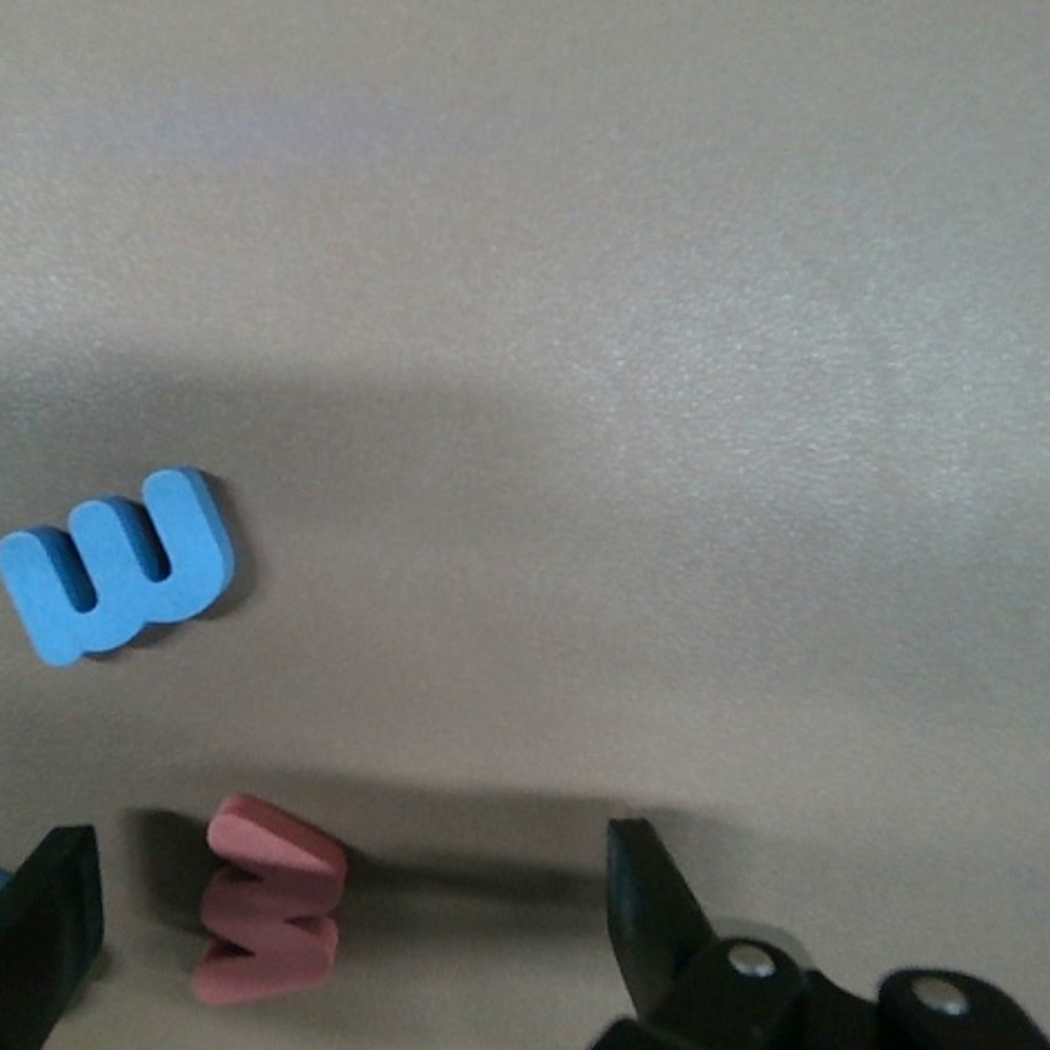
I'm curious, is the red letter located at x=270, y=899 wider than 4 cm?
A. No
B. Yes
A. No
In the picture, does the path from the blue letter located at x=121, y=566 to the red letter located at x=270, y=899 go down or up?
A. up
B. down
B. down
